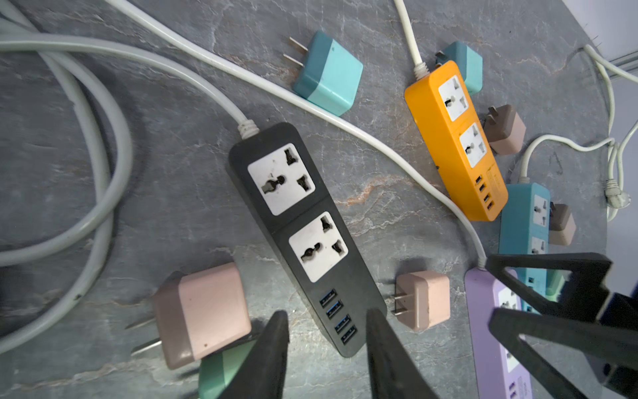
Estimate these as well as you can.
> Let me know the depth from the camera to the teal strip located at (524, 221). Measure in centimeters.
27.6 centimeters
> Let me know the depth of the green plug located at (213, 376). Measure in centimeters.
13.2 centimeters
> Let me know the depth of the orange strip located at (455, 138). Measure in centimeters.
21.8 centimeters
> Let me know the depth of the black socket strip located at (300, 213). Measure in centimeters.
14.9 centimeters
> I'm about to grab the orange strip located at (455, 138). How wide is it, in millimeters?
59 millimeters
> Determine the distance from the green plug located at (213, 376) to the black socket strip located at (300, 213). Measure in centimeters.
10.3 centimeters
